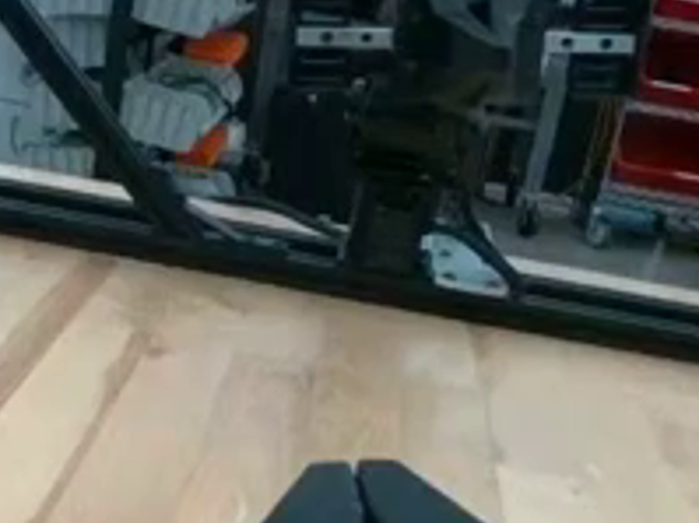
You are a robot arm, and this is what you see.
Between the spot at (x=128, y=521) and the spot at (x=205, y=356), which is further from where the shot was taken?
spot at (x=205, y=356)
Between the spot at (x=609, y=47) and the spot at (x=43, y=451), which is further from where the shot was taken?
spot at (x=609, y=47)
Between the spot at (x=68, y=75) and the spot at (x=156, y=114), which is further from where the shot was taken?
spot at (x=156, y=114)
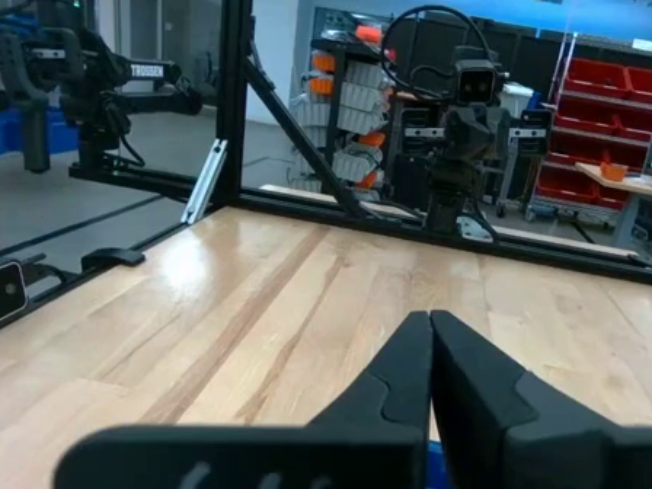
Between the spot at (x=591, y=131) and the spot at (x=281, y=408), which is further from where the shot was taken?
spot at (x=591, y=131)
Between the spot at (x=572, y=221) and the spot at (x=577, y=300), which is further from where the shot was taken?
spot at (x=572, y=221)
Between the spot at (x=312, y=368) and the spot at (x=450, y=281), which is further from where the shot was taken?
spot at (x=450, y=281)
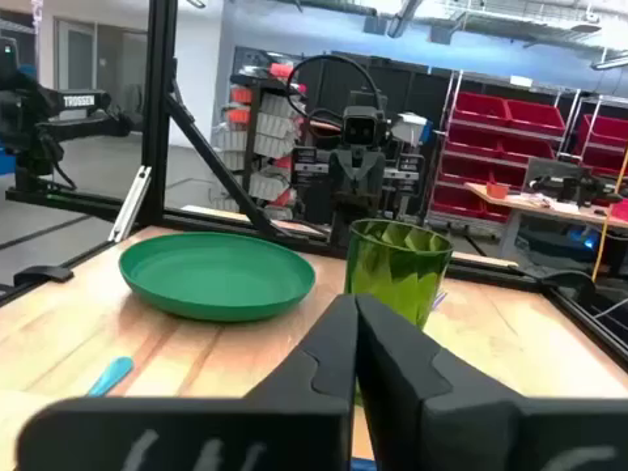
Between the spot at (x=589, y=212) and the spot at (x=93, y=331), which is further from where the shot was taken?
spot at (x=589, y=212)
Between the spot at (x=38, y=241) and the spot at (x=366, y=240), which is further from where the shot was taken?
spot at (x=38, y=241)
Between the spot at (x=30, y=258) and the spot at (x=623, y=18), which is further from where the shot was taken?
spot at (x=623, y=18)
